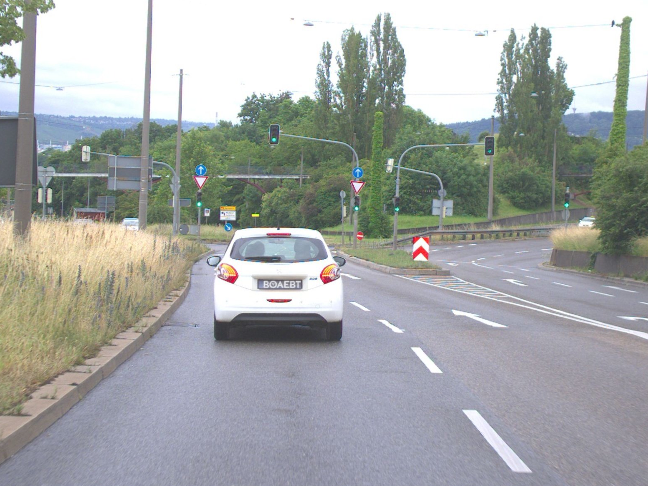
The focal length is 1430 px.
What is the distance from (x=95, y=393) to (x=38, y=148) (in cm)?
2059

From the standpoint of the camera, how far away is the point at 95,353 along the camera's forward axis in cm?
1441

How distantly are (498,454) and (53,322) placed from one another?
19.2 feet

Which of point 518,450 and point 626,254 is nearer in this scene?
point 518,450

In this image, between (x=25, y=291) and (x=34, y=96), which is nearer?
(x=25, y=291)

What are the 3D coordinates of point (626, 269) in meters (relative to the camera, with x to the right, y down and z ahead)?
(11.79, 1.01, 55.86)

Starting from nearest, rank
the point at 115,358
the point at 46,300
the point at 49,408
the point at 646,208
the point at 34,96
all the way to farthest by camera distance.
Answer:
the point at 49,408 → the point at 115,358 → the point at 46,300 → the point at 34,96 → the point at 646,208

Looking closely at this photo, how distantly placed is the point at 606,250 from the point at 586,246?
4.63 metres

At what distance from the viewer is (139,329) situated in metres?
18.4

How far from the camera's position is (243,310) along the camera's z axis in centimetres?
1741

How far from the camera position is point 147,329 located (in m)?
17.9

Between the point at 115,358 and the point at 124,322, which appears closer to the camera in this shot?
the point at 115,358

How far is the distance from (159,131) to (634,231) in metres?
22.6

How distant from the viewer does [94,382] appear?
12403mm

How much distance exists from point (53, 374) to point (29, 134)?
21325mm

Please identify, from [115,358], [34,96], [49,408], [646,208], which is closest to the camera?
[49,408]

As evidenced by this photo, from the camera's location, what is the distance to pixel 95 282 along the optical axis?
19.9m

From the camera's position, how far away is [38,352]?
1321 centimetres

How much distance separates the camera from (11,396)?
35.6 ft

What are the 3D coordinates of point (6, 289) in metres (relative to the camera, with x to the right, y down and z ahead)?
(-3.69, 0.54, 16.57)

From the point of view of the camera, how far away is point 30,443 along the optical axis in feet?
30.6

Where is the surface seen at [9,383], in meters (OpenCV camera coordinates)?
(-2.61, 1.15, 11.85)

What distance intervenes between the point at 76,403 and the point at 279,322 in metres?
6.31
